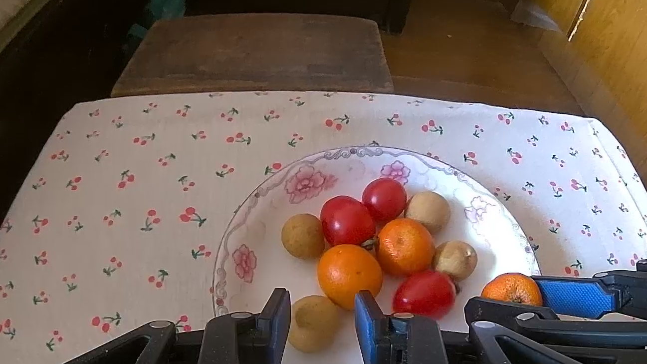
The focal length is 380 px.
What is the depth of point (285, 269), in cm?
21.5
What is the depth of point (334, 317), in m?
0.186
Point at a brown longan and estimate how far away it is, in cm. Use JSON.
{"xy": [314, 323], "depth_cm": 18.0}
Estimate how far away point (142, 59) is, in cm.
34.4
